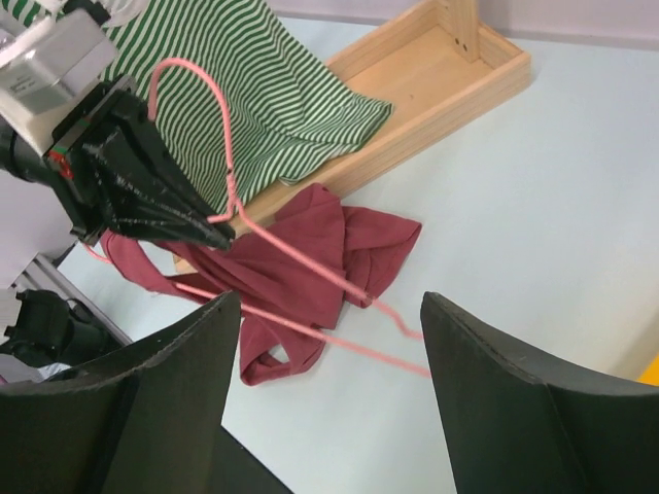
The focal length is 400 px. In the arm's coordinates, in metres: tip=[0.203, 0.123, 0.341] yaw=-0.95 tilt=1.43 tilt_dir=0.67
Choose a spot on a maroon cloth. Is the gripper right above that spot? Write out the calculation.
Maroon cloth: at (365, 244)
Going straight down, the gripper lands at: (443, 415)
Error right in the image ≈ -0.067 m
Error up in the image ≈ 0.205 m
Image right, in the arm's axes = (cos(yaw), sin(yaw)) = (cos(-0.95), sin(-0.95)) = (0.582, -0.813)
Image up, in the arm's axes = (-sin(yaw), cos(yaw)) = (0.813, 0.582)
Move = error right * image right + error up * image up = -0.067 * (0.582, -0.813) + 0.205 * (0.813, 0.582) = (0.128, 0.174) m
Goal = tip + move = (0.203, 0.123) + (0.128, 0.174) = (0.331, 0.297) m
Length of the move = sqrt(0.128^2 + 0.174^2) = 0.216 m
Lined up (within 0.02 m)? 0.216 >= 0.02, so no
